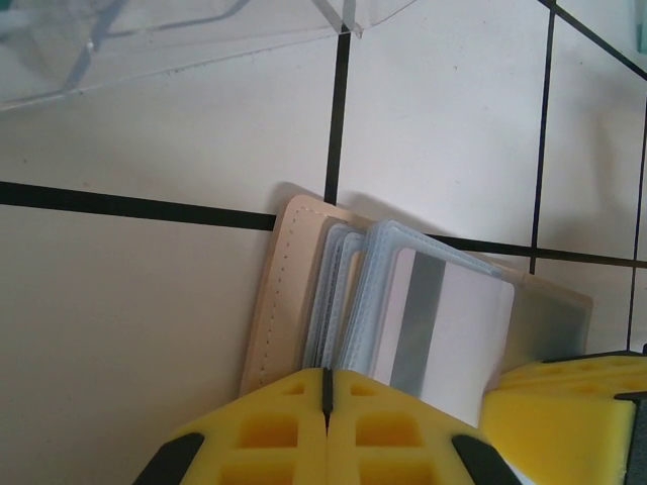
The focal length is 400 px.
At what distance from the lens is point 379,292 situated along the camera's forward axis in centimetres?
10.1

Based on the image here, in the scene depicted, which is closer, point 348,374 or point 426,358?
point 348,374

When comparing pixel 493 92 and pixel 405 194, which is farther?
pixel 493 92

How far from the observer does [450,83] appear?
130mm

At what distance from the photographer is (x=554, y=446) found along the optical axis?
0.111m

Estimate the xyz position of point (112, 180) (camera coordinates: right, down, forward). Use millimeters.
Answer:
(-41, -13, 79)

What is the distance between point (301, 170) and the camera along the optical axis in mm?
101

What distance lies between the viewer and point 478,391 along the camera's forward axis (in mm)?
127

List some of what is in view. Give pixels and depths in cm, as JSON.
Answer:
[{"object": "white credit card", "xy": [460, 334], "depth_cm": 11.9}]

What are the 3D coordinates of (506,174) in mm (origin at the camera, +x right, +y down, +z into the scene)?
(69, -26, 148)

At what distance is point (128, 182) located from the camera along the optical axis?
0.080 meters

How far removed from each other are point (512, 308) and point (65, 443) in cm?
13.8

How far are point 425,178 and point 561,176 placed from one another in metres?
0.083

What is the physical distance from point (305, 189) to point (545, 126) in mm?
117

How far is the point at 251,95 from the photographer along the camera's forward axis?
9.3cm

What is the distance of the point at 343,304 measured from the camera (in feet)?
0.328

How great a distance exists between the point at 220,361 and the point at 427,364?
57 millimetres
